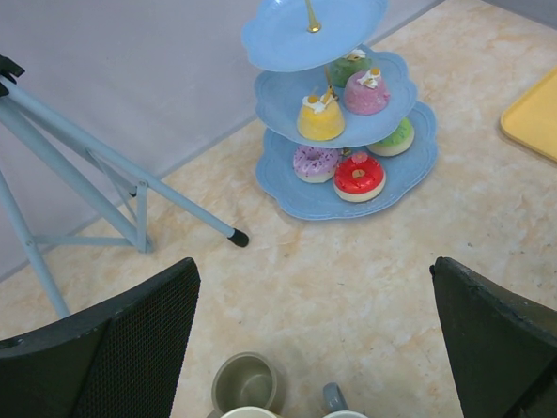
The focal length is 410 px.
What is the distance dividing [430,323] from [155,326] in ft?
1.227

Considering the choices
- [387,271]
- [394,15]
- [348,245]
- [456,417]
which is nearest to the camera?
[456,417]

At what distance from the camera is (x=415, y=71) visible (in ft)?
2.127

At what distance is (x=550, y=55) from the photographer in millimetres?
578

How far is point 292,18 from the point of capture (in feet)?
1.452

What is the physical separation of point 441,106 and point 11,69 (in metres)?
0.526

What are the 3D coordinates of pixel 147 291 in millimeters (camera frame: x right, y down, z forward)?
(-34, 22, 110)

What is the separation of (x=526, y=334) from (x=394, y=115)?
42.2cm

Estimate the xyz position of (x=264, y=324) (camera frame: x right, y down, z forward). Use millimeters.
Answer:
(-16, 136, 479)

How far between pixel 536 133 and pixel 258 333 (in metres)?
0.439

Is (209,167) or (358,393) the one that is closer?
(358,393)

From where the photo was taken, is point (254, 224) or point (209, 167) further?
point (209, 167)

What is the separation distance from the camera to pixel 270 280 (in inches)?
20.08

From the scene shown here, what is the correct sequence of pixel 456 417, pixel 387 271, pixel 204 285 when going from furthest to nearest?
pixel 204 285, pixel 387 271, pixel 456 417

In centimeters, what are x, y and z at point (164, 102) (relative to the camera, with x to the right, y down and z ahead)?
(-17.5, -16.5, 65.2)

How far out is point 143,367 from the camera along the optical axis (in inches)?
4.10

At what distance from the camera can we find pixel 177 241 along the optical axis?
595 mm

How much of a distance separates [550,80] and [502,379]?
0.614 meters

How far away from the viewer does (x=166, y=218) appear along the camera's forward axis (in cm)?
63.0

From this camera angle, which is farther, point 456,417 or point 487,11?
point 487,11

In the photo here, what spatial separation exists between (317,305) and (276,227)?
130 millimetres

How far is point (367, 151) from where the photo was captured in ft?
1.883

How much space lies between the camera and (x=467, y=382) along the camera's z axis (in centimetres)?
11.1
